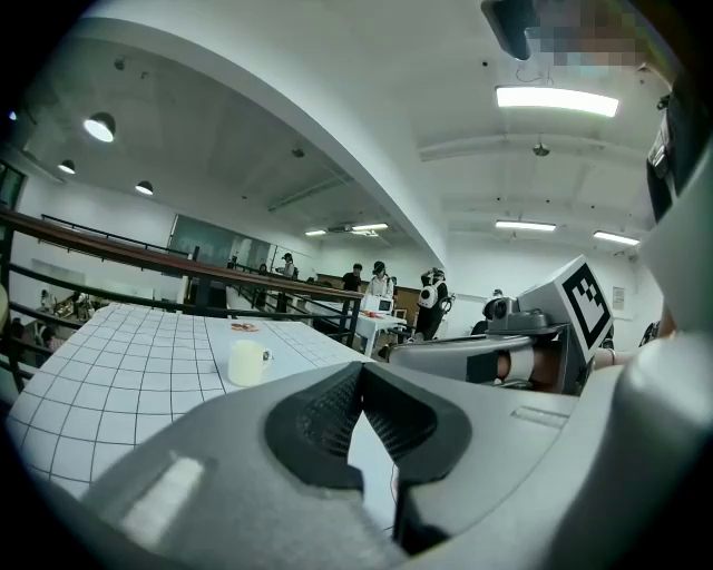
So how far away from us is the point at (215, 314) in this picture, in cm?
70.0
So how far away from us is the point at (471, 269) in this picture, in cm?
365.5
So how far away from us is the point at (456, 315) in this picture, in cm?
371.9
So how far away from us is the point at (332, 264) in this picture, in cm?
506.7
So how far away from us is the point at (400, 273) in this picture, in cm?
443.4
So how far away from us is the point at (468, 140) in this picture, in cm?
147.5
